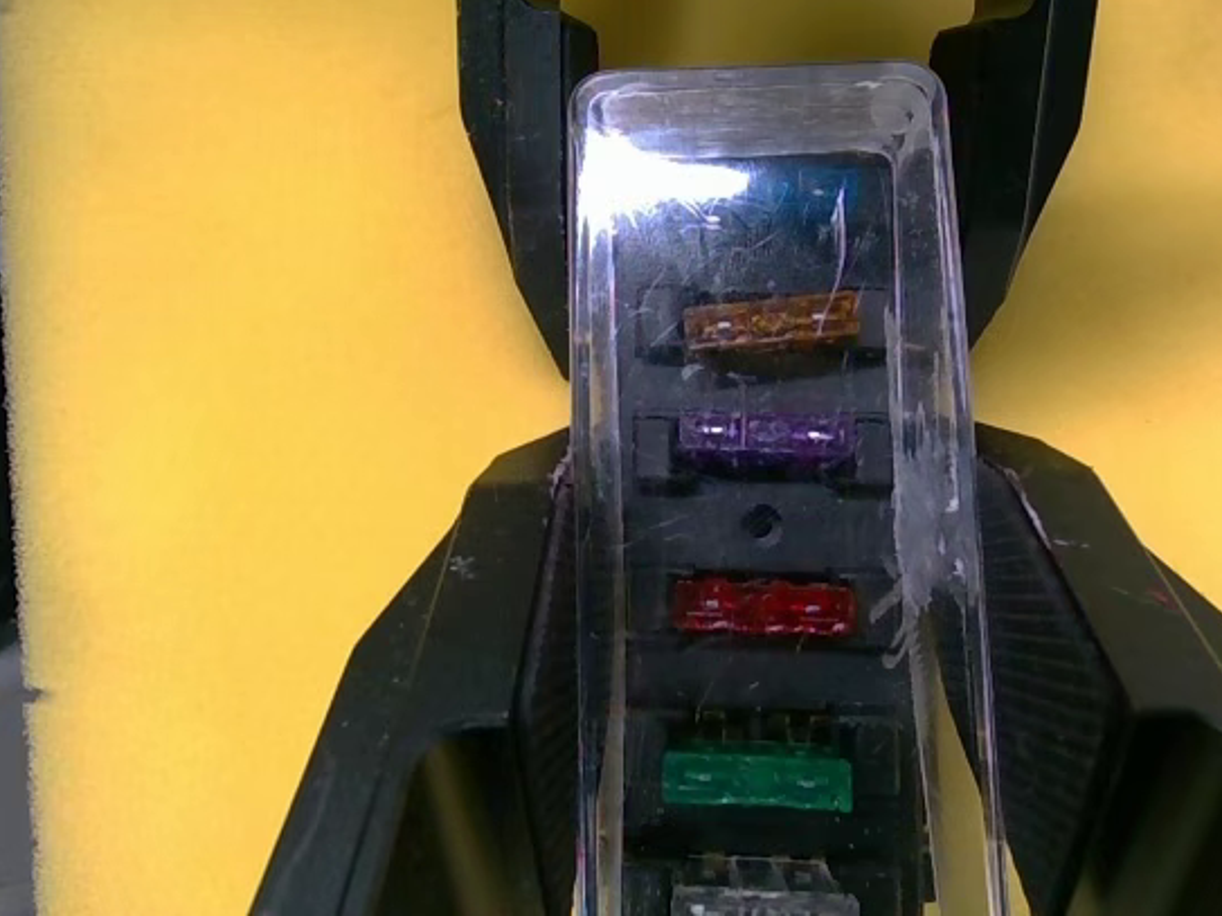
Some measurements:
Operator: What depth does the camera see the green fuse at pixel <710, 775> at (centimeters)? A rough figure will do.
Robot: roughly 8 centimeters
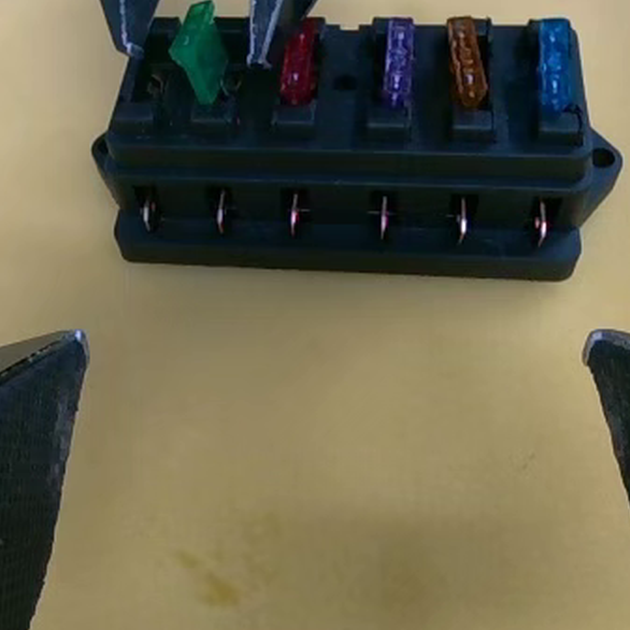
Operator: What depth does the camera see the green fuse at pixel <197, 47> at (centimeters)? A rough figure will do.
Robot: roughly 14 centimeters
